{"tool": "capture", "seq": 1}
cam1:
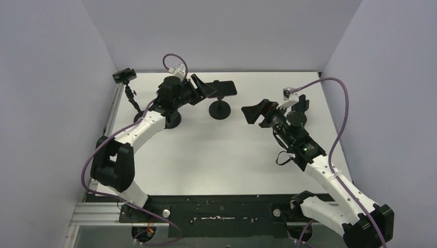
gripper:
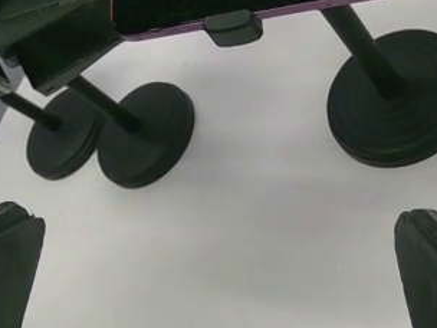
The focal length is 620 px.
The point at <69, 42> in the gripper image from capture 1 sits 13 in from the camera.
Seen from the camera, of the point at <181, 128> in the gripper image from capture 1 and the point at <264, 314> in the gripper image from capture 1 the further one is the point at <181, 128> in the gripper image from capture 1.
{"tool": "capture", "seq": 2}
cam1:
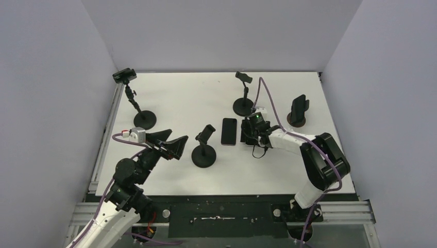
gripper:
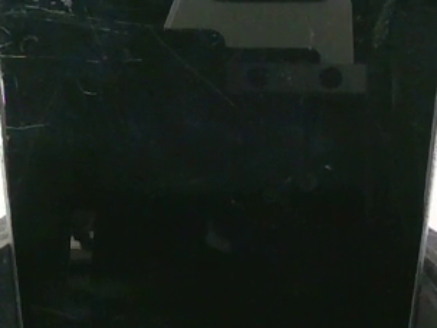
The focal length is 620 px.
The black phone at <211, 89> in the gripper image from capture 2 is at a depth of 4 in.
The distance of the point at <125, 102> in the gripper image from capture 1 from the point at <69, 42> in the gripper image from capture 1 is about 12 in.
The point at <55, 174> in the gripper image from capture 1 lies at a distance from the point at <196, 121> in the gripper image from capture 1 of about 7 in.
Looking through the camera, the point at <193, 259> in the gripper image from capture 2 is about 4 in away.
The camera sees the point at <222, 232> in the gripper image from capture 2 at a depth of 4 in.
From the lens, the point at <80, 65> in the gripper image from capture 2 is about 4 in away.
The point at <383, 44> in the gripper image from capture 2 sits 3 in from the camera.
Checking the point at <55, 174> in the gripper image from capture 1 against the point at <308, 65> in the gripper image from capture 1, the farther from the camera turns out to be the point at <55, 174> in the gripper image from capture 1.
